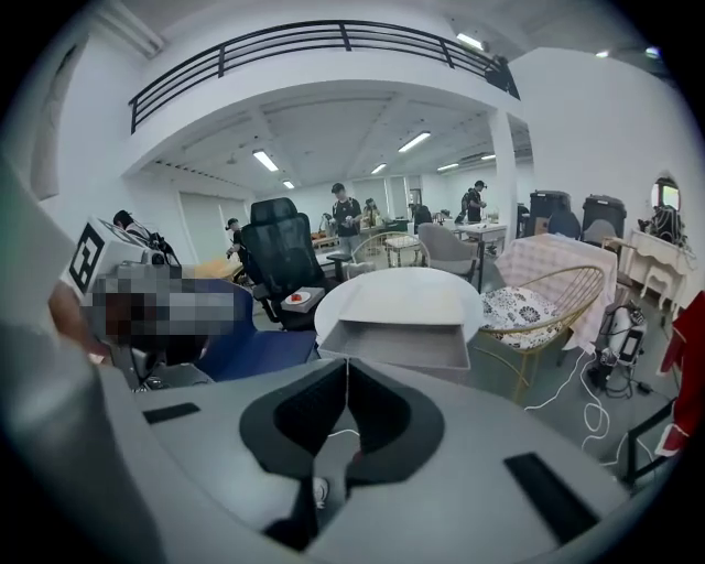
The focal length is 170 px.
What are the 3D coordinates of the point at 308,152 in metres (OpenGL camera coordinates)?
(-1.015, 3.098, -3.413)

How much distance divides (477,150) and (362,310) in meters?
6.848

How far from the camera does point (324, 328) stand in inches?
17.10

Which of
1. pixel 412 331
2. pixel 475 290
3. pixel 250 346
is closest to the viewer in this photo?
pixel 412 331

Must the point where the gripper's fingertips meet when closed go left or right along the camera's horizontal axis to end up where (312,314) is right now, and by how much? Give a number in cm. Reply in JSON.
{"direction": "left", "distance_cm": 21.3}

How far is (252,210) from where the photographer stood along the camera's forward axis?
105.0 cm

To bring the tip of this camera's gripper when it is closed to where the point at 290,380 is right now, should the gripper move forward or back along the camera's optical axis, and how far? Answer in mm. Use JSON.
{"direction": "back", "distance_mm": 32}

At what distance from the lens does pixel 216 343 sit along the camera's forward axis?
1.996 feet

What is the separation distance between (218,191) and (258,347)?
4.968 meters

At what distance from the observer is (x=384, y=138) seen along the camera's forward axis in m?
3.207

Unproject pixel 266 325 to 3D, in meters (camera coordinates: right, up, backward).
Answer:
(-1.060, -0.575, -1.915)

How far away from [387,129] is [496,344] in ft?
13.615

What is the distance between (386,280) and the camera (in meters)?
0.647

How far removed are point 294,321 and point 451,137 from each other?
536.2 cm

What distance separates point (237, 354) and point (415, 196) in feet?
22.456

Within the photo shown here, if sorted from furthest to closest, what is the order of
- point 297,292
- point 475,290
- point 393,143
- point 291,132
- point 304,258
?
point 393,143, point 291,132, point 304,258, point 297,292, point 475,290

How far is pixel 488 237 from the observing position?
2062 millimetres

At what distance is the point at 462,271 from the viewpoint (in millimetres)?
1081

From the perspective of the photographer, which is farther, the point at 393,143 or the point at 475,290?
the point at 393,143

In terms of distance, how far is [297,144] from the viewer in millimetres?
2895

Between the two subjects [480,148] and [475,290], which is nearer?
[475,290]

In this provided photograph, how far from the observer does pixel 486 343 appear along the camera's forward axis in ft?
1.532

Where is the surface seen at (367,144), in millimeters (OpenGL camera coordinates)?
(396, 3208, -3313)

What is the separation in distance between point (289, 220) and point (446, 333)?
1.262 metres

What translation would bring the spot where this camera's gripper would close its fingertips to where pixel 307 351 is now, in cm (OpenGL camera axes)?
(-17.9, -26.2, -57.3)

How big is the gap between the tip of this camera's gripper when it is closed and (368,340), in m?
0.246

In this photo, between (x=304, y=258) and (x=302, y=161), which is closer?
(x=304, y=258)
